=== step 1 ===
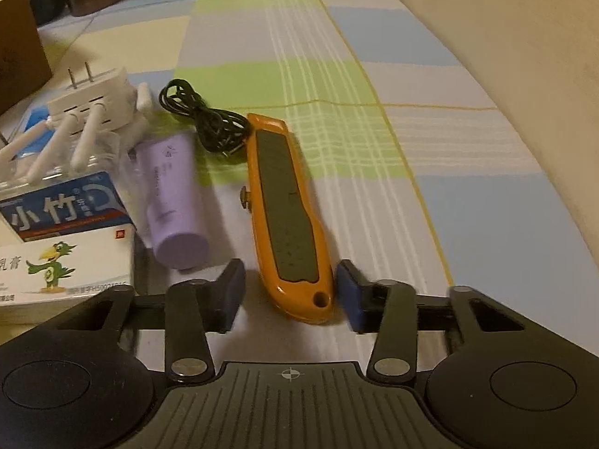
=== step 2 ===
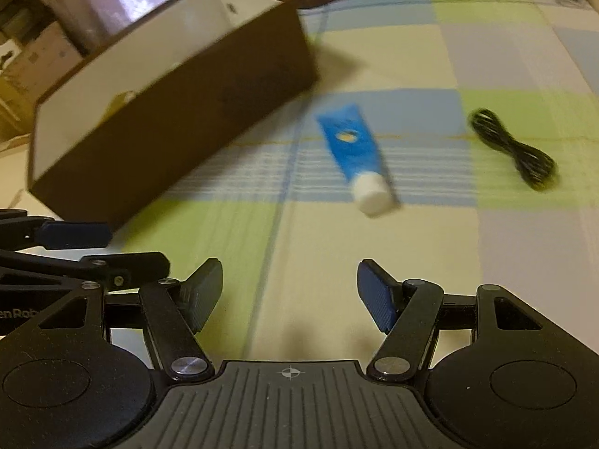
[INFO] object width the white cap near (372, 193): 30 millimetres.
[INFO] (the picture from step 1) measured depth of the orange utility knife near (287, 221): 172 millimetres.
